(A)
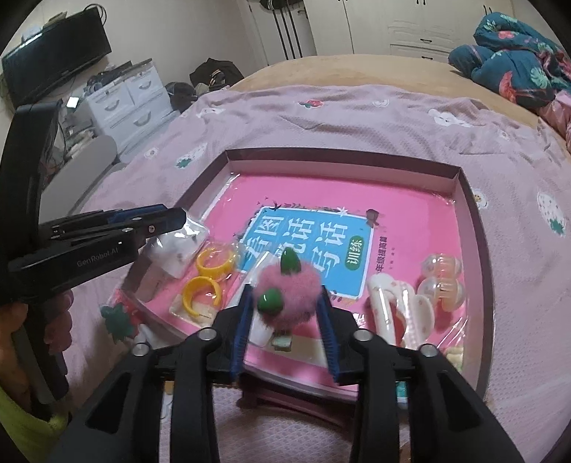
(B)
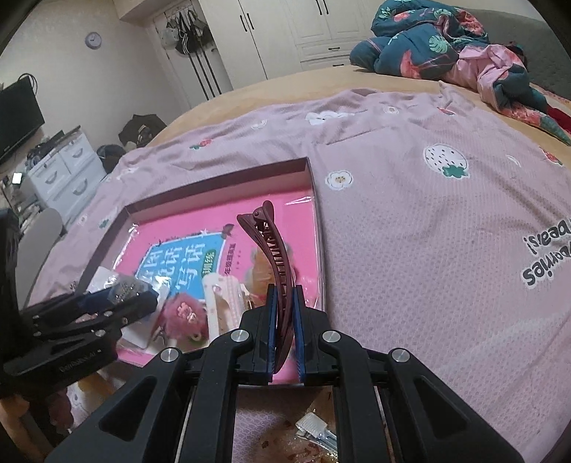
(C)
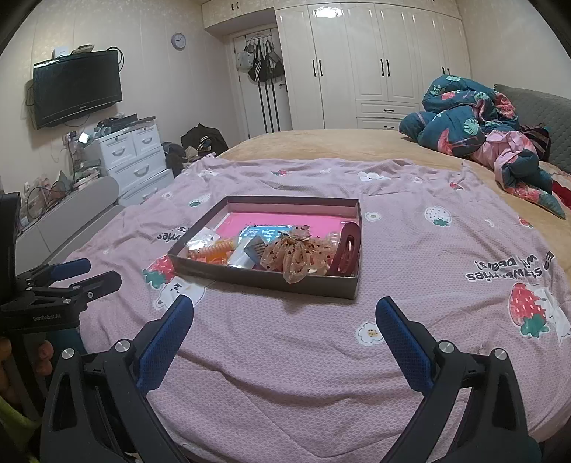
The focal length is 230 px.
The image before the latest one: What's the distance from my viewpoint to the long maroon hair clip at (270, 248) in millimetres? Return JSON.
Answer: {"answer_mm": 124}
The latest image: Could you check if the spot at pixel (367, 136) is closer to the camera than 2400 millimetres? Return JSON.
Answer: {"answer": true}
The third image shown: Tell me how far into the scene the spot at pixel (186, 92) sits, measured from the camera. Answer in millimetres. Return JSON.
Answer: {"answer_mm": 2050}
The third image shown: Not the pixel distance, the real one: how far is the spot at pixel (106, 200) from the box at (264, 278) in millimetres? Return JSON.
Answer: {"answer_mm": 1267}
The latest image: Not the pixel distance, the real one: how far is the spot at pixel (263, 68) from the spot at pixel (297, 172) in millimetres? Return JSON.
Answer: {"answer_mm": 2988}
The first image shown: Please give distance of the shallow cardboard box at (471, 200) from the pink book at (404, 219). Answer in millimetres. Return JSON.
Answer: {"answer_mm": 74}
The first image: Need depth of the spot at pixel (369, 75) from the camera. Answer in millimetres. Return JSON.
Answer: {"answer_mm": 616}
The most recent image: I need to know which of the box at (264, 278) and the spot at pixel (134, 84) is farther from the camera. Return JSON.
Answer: {"answer": "spot at pixel (134, 84)"}
